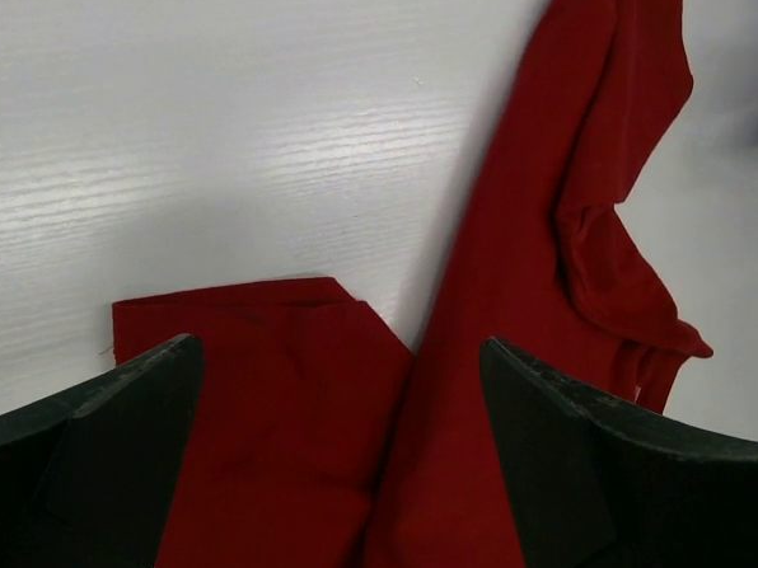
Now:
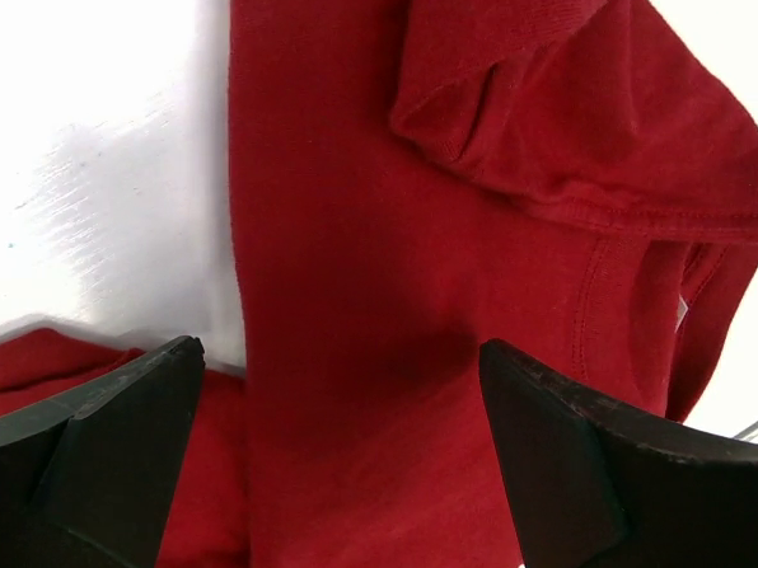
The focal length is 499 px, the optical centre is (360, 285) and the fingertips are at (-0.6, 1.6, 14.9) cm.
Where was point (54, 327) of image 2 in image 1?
[335, 278]
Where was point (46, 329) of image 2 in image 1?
[331, 278]
